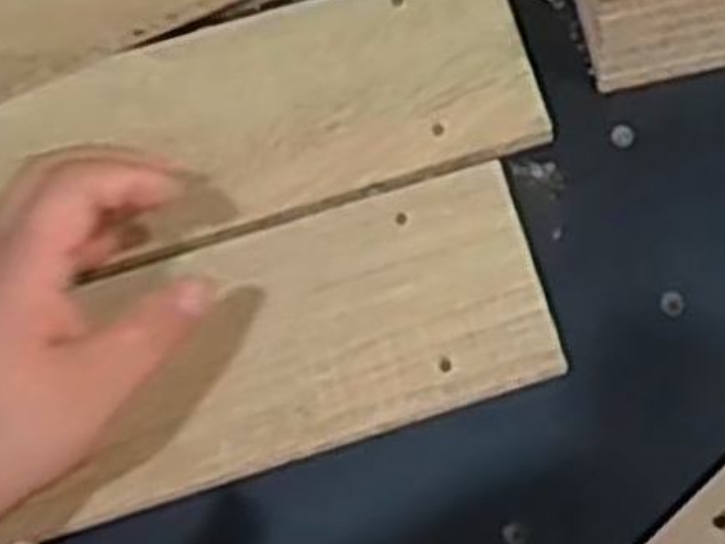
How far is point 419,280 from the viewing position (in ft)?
1.72

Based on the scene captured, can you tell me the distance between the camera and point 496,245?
1.715 feet

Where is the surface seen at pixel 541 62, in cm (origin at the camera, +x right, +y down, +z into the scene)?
(7.6, -8.9, 54.9)

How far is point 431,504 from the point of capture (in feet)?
1.67

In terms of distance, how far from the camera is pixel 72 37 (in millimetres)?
580

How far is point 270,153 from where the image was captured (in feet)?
1.82

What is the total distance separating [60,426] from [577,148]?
0.23 m

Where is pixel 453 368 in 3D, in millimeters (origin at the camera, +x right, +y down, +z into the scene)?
(36, 38, 514)

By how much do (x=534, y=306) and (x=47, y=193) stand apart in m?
0.18

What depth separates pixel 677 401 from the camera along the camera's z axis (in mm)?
500

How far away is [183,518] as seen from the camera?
1.699 ft

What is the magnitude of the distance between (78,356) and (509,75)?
21.0cm

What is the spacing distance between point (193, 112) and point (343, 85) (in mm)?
63

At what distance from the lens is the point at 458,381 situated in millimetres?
513

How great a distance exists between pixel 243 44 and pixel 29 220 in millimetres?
161

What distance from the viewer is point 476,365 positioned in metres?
0.51

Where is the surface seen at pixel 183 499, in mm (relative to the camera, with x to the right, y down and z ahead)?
(-65, 86, 519)

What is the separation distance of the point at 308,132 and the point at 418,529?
17.0cm
